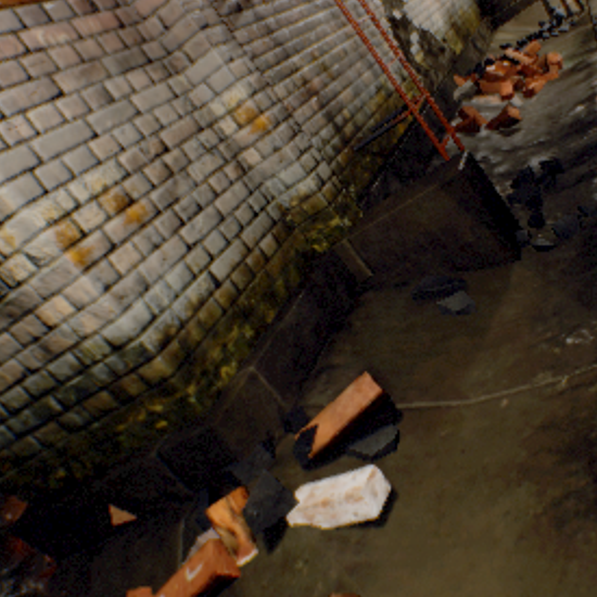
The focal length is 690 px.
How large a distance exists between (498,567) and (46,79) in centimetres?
228

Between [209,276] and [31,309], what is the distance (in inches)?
25.7

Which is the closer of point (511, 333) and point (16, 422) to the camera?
point (511, 333)

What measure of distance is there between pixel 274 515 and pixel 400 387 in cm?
76

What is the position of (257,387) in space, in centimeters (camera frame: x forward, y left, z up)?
(269, 13, -32)

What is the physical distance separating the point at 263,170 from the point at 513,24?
786 cm

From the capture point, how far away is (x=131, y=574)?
2.69 metres

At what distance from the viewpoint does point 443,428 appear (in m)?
2.38

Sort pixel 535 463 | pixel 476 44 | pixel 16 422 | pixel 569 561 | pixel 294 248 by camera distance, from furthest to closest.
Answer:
pixel 476 44
pixel 294 248
pixel 16 422
pixel 535 463
pixel 569 561

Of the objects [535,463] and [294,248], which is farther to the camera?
[294,248]

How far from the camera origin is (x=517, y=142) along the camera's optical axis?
4946 mm

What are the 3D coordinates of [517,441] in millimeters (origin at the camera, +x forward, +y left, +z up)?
(2136, -696, -445)

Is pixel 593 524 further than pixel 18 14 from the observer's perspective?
No

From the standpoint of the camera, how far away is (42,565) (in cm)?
310

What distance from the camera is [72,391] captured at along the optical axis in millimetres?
2767

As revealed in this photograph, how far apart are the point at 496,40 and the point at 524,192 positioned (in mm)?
6306

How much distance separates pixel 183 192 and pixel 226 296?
49cm

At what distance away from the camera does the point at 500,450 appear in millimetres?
2147

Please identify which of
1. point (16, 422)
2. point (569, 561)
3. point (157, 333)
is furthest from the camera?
point (16, 422)

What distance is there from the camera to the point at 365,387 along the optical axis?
2313mm

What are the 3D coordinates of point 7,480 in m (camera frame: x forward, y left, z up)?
(3.17, 1.16, -0.73)

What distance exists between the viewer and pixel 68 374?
2.73 metres

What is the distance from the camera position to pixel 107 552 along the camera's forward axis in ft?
9.39
